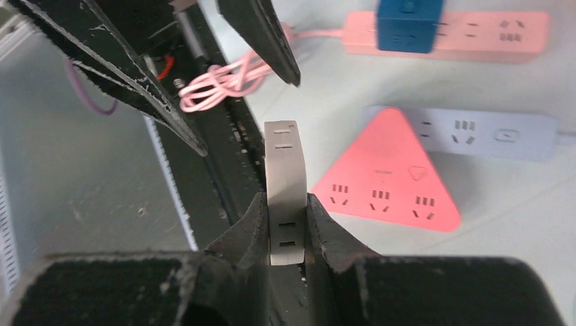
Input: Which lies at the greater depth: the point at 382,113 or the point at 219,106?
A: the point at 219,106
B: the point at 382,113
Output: A: the point at 219,106
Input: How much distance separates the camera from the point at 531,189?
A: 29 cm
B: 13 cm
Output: A: 29 cm
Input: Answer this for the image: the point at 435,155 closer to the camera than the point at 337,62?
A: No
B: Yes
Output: B: Yes
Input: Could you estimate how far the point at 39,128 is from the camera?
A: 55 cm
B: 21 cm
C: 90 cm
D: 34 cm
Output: A: 55 cm
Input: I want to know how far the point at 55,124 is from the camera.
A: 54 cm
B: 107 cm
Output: A: 54 cm
